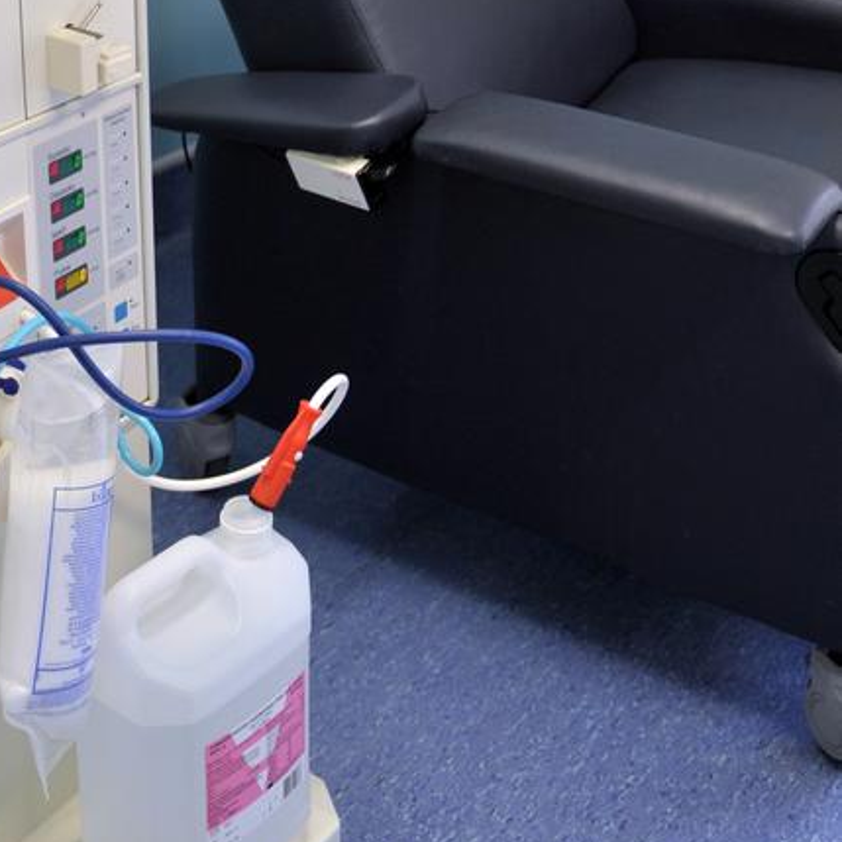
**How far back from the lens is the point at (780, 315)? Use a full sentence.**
Looking through the camera, the point at (780, 315) is about 2030 millimeters away.

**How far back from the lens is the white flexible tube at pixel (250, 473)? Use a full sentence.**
Looking through the camera, the white flexible tube at pixel (250, 473) is about 1803 millimeters away.

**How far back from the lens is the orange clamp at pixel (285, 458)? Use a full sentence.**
Looking through the camera, the orange clamp at pixel (285, 458) is about 1788 millimeters away.

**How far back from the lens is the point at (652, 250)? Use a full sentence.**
Looking through the camera, the point at (652, 250) is about 2087 millimeters away.

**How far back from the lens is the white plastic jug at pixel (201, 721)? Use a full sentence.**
Looking through the camera, the white plastic jug at pixel (201, 721) is about 1769 millimeters away.

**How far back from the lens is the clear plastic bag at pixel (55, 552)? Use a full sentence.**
Looking through the camera, the clear plastic bag at pixel (55, 552) is about 1666 millimeters away.

